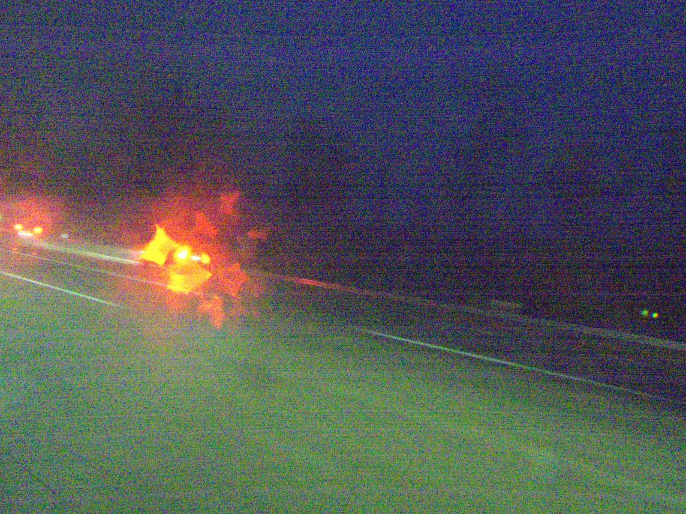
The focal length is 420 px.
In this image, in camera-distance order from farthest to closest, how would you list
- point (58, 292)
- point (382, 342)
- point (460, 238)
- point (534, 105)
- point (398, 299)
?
1. point (460, 238)
2. point (398, 299)
3. point (58, 292)
4. point (382, 342)
5. point (534, 105)

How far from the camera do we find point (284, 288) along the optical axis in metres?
28.9

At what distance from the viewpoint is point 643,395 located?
6.87 meters

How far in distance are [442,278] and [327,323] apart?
34.8 metres

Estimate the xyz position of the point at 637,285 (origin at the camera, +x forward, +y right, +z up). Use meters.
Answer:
(29.73, 21.68, -2.03)

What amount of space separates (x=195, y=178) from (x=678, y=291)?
4502cm

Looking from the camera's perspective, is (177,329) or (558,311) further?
(558,311)

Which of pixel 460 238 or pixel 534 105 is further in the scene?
pixel 460 238

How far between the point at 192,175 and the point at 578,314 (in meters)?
39.4

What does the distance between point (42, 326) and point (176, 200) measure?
4325cm

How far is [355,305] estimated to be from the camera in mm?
25212

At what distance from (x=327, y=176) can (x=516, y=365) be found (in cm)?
4649

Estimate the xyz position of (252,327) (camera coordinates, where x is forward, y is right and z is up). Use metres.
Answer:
(8.76, -1.83, -1.39)

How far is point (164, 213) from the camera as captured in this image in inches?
1837

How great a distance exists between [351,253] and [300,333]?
92.6 ft

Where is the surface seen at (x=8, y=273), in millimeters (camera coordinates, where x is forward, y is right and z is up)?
(12499, -9335, -451)

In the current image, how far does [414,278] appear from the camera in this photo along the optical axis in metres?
55.8

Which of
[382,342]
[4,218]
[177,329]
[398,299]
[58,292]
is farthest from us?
[4,218]

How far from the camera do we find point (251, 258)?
42.9m

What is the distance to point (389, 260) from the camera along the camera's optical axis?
37.6m

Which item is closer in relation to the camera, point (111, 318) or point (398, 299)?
point (111, 318)

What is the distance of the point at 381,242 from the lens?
62.7m

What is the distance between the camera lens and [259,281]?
30.5m
